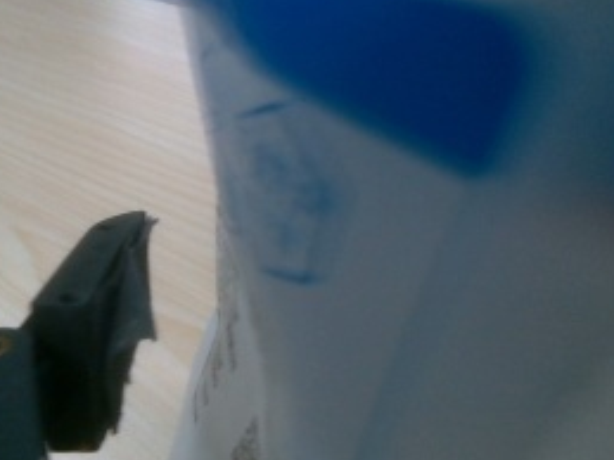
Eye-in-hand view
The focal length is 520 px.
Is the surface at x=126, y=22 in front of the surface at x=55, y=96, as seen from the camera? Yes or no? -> no
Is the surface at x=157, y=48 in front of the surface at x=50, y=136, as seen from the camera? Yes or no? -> no
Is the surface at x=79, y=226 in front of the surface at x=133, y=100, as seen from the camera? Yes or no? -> yes
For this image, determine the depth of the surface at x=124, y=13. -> approx. 475 millimetres
